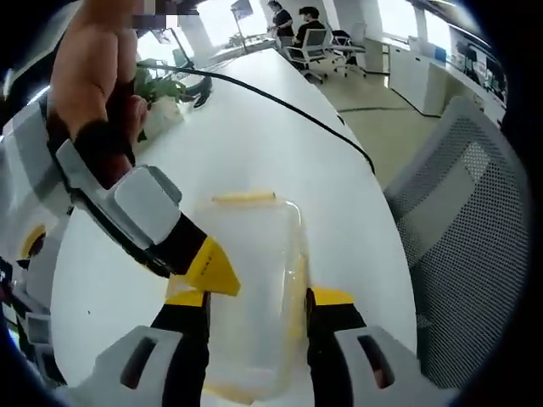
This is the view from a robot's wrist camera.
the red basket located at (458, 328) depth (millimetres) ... not visible
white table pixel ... (280, 144)
